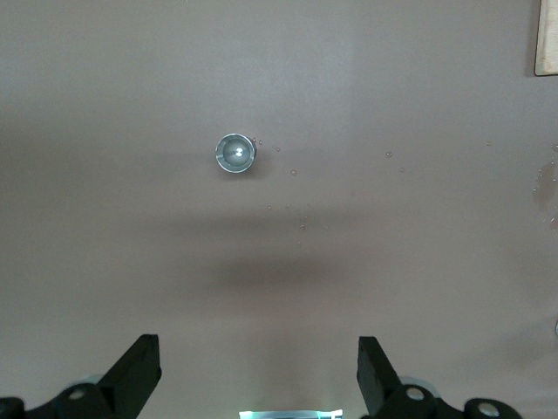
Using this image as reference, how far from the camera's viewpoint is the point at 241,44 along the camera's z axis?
1.622 feet

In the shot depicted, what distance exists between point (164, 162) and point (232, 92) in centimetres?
15.2

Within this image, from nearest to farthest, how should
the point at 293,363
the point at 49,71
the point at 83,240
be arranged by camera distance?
the point at 49,71 → the point at 83,240 → the point at 293,363

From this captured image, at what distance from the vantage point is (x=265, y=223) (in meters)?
0.559

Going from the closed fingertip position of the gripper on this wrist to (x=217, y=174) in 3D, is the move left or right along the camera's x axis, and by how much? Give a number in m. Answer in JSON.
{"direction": "left", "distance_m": 0.092}

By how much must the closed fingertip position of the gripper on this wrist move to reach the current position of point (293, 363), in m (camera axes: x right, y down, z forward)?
(0.031, 0.216, 0.460)

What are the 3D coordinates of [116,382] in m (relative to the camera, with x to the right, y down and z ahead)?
(-0.057, 0.058, 0.114)

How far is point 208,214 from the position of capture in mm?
553

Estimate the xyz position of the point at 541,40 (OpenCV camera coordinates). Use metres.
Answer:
(0.383, -0.254, 0.495)

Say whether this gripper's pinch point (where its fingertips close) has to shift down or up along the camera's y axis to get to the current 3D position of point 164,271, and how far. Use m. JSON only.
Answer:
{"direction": "down", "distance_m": 0.037}

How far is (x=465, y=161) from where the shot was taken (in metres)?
0.542

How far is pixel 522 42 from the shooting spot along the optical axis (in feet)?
1.645

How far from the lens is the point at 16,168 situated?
529 mm

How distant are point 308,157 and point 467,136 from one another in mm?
256

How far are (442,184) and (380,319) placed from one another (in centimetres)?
25.8

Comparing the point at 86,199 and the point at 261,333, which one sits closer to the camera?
the point at 86,199

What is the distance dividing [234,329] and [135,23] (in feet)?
1.686

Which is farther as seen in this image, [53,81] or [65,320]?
[65,320]

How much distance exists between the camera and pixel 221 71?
50.2cm

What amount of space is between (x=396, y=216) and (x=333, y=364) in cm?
29.8

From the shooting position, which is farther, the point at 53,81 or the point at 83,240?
the point at 83,240

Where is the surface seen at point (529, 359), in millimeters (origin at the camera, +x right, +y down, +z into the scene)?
(469, 276, 634)

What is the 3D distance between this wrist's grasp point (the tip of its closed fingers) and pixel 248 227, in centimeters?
40.0

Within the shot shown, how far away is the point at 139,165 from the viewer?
0.532 meters

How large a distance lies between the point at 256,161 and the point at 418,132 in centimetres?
26.0

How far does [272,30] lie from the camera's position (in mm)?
491

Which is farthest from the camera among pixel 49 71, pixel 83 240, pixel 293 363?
pixel 293 363
